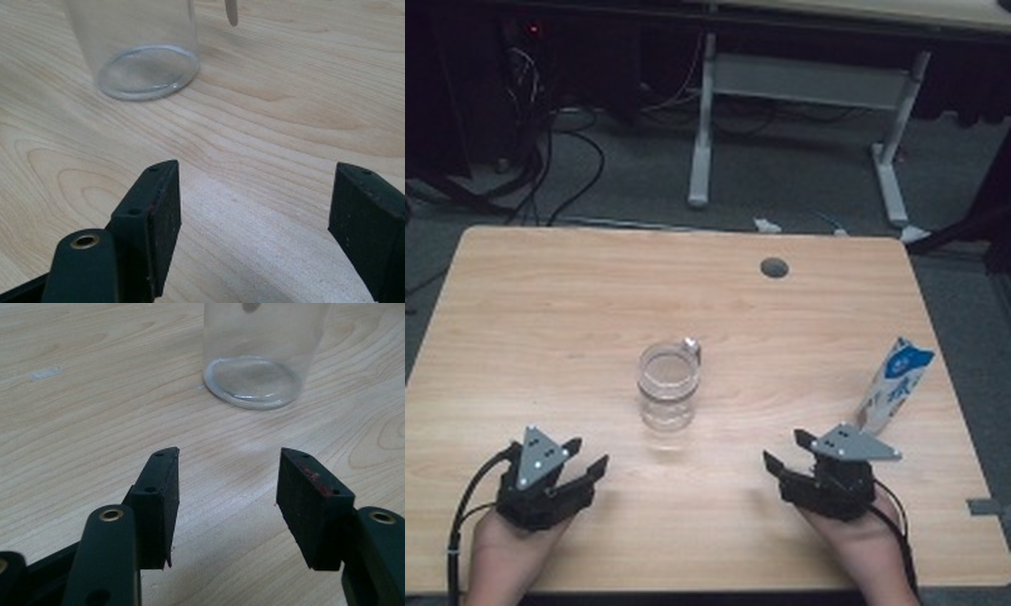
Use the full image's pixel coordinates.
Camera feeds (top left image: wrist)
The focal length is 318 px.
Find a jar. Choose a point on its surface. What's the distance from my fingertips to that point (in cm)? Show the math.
Where the fingertips would meet: at (254, 193), depth ≈ 11.2 cm
Jar: at (136, 50), depth ≈ 18.0 cm
Forward = object depth − fingertip depth = 18.0 − 11.2 = 6.8 cm
Right of the fingertips ≈ -6.2 cm
Down from the fingertips ≈ -7.8 cm
Total distance = √(forward² + right² + down²) = √(6.8² + (-6.2)² + (-7.8)²) = 12.1 cm
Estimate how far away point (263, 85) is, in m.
0.220
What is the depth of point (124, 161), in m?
0.180
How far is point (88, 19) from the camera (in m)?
0.165
